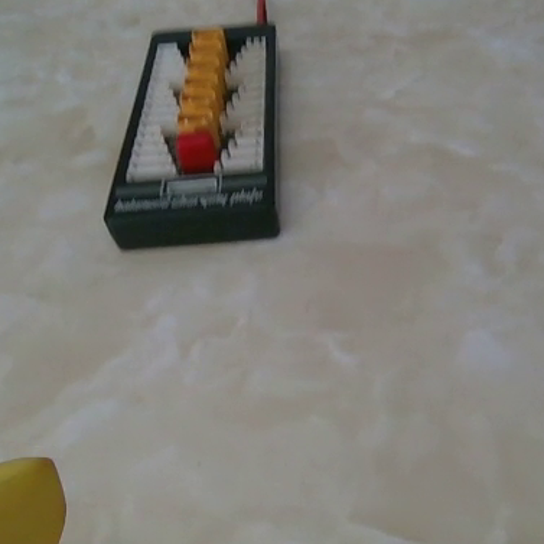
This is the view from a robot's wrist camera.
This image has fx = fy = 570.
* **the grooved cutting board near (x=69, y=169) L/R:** Grooved cutting board not visible.
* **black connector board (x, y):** (x=196, y=145)
